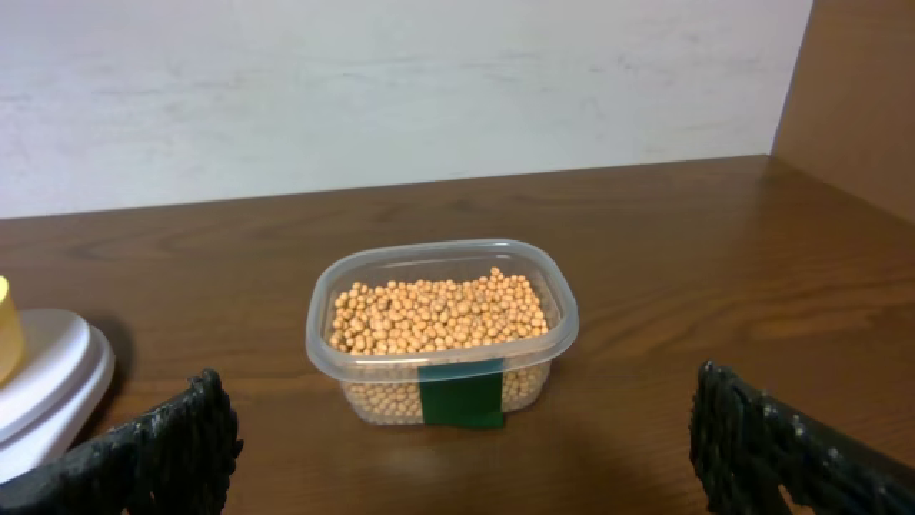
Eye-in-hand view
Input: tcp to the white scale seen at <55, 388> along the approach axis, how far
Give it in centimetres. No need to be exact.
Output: 15 centimetres.
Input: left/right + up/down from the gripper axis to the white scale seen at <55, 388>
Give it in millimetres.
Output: 247 millimetres to the left, 122 millimetres down.
